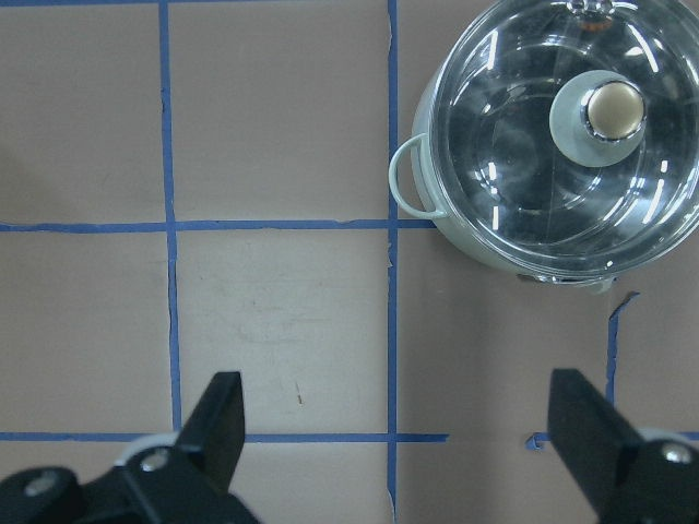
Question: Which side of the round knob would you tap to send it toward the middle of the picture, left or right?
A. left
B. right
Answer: B

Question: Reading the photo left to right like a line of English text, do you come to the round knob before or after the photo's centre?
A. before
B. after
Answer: B

